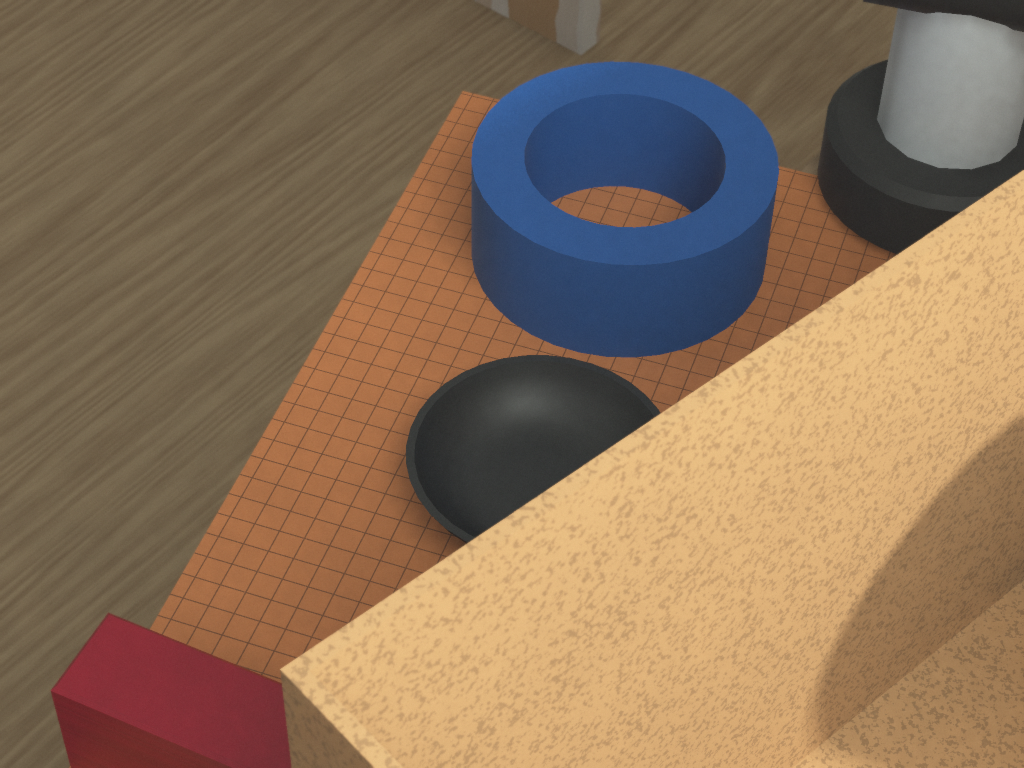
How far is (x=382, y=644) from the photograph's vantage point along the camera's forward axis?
0.428 m

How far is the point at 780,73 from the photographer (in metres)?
2.225

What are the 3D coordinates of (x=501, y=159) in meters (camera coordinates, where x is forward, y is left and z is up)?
(0.778, 0.004, 0.084)

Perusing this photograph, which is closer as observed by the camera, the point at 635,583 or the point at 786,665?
the point at 635,583

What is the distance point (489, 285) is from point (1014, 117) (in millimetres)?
210

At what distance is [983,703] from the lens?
671mm

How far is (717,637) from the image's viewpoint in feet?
1.801

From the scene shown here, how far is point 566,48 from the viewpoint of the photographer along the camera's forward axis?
88.53 inches

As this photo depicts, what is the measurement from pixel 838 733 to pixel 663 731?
0.120 m

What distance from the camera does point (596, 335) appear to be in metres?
0.769

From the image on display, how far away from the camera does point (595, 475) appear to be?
450 millimetres

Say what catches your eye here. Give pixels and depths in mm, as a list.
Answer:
- bowl (514, 435): 743 mm

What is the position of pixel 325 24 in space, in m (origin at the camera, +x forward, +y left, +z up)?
(2.271, 0.204, 0.394)

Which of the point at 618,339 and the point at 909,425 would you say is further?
the point at 618,339

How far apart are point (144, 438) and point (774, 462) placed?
4.617 ft

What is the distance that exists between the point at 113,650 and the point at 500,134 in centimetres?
26.6

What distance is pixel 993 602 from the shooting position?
0.697 meters

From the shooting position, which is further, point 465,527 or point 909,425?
point 465,527
